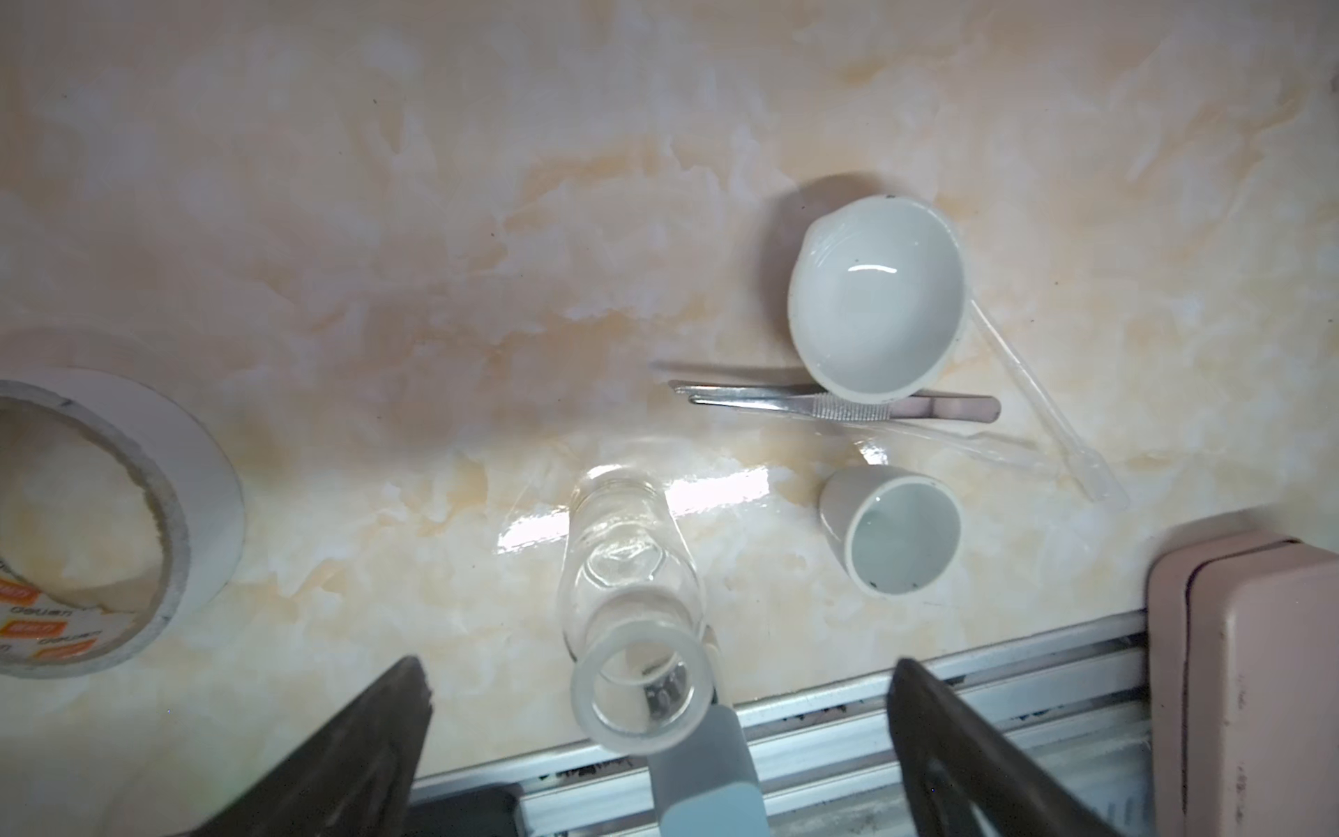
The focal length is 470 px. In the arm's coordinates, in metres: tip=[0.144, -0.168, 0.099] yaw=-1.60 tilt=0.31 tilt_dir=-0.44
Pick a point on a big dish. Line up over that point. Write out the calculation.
Big dish: at (876, 311)
Spot straight below the gripper: (638, 633)
Gap right in the picture: about 0.095 m
Gap up in the picture: about 0.072 m
Picture right, in the arm's axes = (cos(yaw), sin(yaw)) = (cos(-1.60), sin(-1.60)) = (-0.029, -1.000)
Picture up, in the arm's axes = (-sin(yaw), cos(yaw)) = (1.000, -0.029)
Move = gap right * picture right + gap up * picture up = 0.095 * (-0.029, -1.000) + 0.072 * (1.000, -0.029) = (0.069, -0.097) m
Target = tip + move = (0.144, -0.168) + (0.069, -0.097) = (0.213, -0.265) m
Length of the move = sqrt(0.069^2 + (-0.097)^2) = 0.119 m
Lined up before the move (within 0.02 m)? 0.119 >= 0.02, so no
